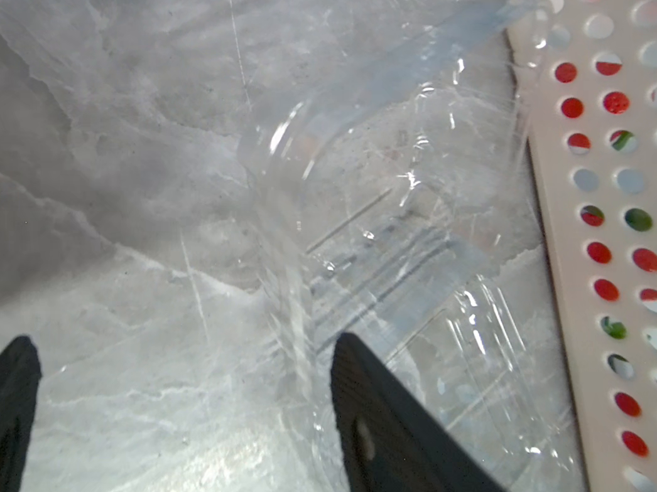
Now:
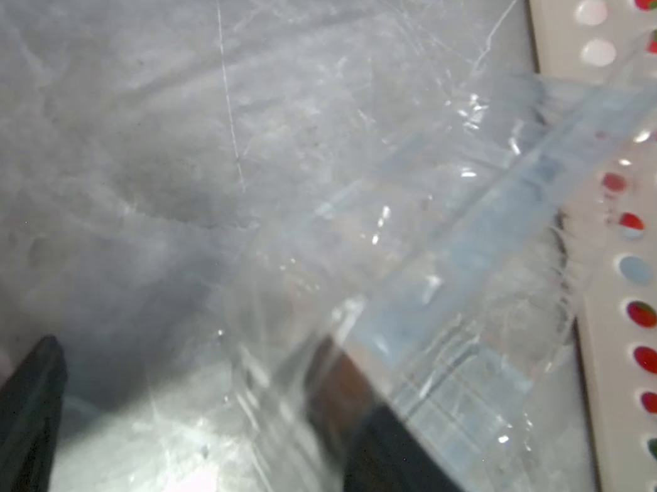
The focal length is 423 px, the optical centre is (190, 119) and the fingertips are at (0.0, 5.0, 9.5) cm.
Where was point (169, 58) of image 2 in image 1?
[191, 10]
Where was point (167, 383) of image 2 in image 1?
[196, 244]
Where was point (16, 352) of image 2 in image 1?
[90, 213]
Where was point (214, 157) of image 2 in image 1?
[227, 83]
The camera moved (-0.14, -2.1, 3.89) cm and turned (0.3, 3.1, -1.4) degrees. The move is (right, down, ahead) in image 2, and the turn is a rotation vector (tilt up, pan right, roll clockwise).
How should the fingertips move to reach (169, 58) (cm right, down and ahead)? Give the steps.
Match in image 1: (191, 10)
Lens distortion: small, but non-square pixels can throw off triangulation
Depth ≈ 11.4 cm
Right of the camera = (x - centre x) × depth / focal length = (169 - 190) × 11.4 / 423 = -0.6 cm
Down from the camera = (y - centre y) × depth / focal length = (58 - 119) × 11.4 / 423 = -1.6 cm
Offset = (right, down, depth) - fingertips = (-0.6, -1.6, 11.4) - (0.0, 5.0, 9.5) = (-0.6, -6.6, 1.9) cm
Would closing now pinch that exact spot? no
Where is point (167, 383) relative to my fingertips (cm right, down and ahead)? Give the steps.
Match in image 1: (196, 244)
Lens distortion: small
With the camera's turn undone = (196, 244) rotated by (-0.3, -3.1, 1.4) degrees = (170, 246)
Parallax in y = 246 - 383 = -137 px
Pixels from centre = 246 - 119 = 127 px
Depth = (focal length × move down - pixels from centre × move ahead) / parallax = (423 × (-2.1) - 127 × 3.89) / (-137) = (-888.3 - 494.03) / (-137) = -1382.33 / (-137) = 10.1 cm
Right of the camera ≈ -0.6 cm
Down from the camera ≈ 5.9 cm
Offset = (right, down, depth) - fingertips = (-0.6, 5.9, 10.1) - (0.0, 5.0, 9.5) = (-0.6, 0.9, 0.6) cm
Would closing now pinch that exact spot? maybe
